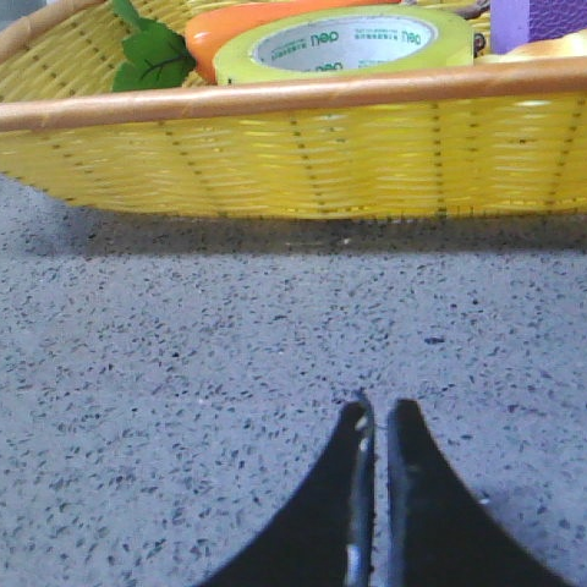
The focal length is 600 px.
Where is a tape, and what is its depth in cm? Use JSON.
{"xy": [343, 44], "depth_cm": 30.0}
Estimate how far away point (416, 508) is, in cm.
7.7
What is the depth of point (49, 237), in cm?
26.9
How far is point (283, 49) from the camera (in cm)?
28.7
